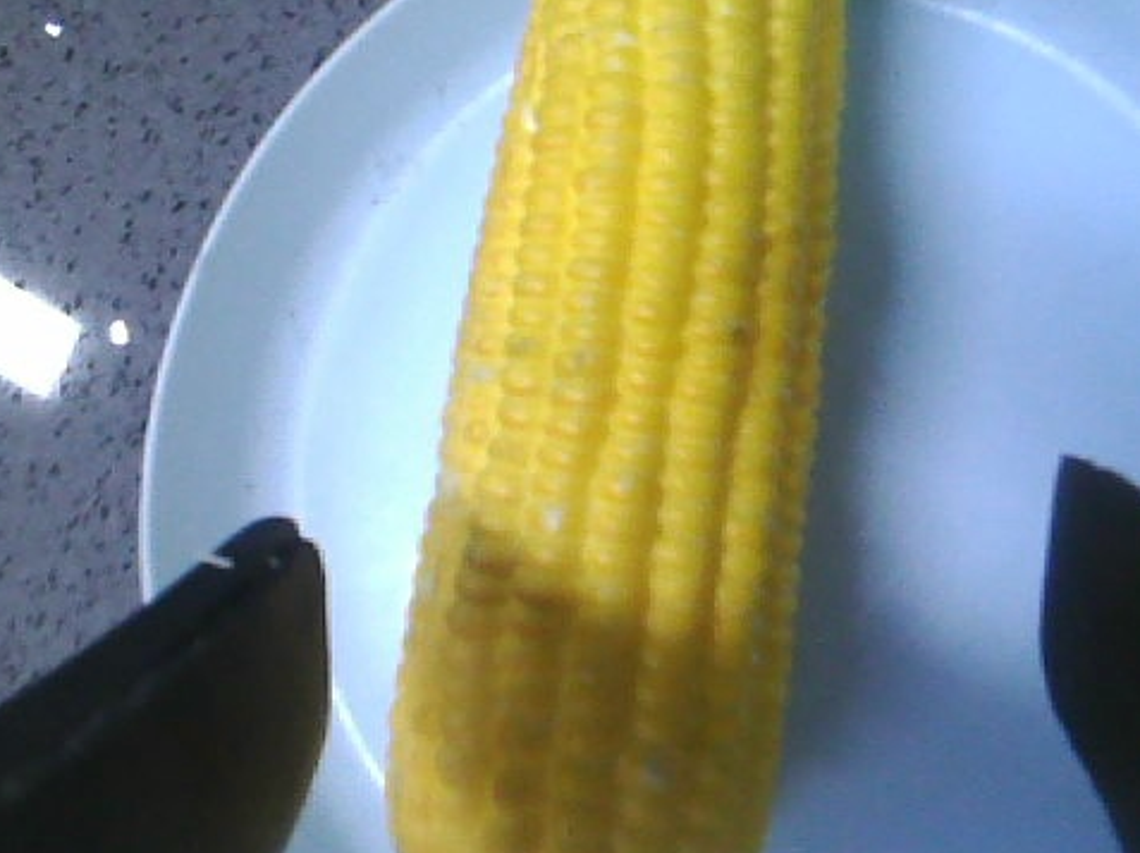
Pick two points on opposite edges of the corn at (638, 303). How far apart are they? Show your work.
Real size ≈ 4.4 cm
Edge pixels: (472, 286), (821, 323)
Size in pixels = sqrt((821 - 472)^2 + (323 - 286)^2) = 351 px
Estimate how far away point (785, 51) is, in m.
0.147
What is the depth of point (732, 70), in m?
0.145
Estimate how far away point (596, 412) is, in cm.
13.7
